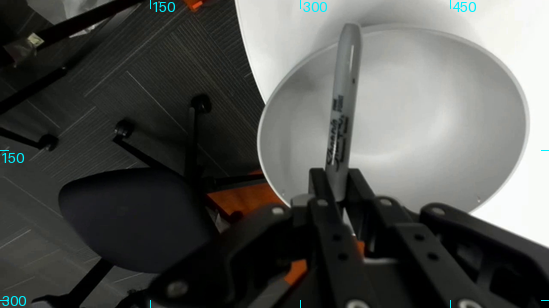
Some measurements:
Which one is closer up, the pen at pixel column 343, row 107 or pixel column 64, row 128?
pen at pixel column 343, row 107

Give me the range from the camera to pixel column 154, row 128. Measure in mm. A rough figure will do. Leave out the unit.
1242

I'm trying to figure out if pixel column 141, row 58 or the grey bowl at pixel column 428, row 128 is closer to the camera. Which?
grey bowl at pixel column 428, row 128

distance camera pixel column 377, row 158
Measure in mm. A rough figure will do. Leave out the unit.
283

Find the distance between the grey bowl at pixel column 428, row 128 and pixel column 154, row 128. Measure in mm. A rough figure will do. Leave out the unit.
1159

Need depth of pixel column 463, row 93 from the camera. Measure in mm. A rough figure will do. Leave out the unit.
224

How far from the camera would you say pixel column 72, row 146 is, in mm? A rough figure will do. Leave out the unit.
1367

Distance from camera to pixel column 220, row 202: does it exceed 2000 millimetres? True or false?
false

